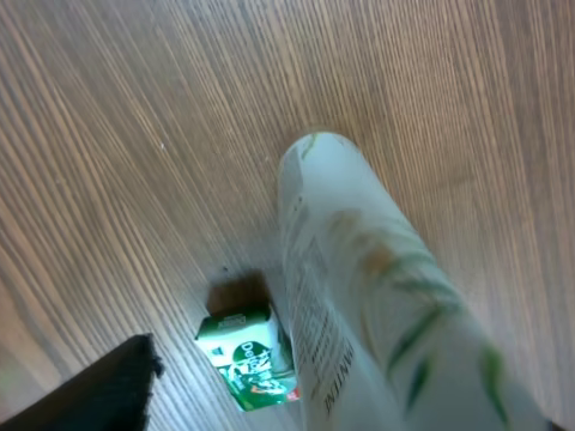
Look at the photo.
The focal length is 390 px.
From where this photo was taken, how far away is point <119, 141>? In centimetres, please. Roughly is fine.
24 cm
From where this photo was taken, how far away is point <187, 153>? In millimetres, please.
242 mm
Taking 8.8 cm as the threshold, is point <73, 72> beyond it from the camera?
yes
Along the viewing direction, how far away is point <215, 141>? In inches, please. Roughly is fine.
9 in
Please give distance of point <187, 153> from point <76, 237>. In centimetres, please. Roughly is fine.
10 cm
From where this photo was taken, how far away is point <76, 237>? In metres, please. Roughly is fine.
0.27 m
